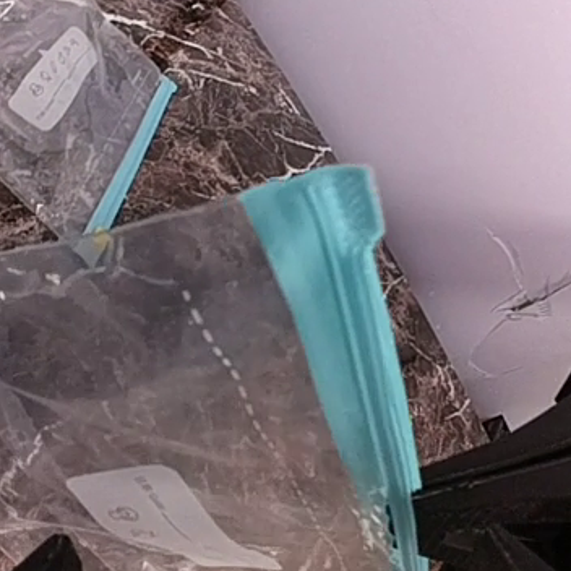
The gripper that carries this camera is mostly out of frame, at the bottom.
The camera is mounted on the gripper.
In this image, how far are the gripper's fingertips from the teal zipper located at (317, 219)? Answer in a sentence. From the fingertips, the distance to the teal zipper located at (317, 219) comes to 6.5 cm.
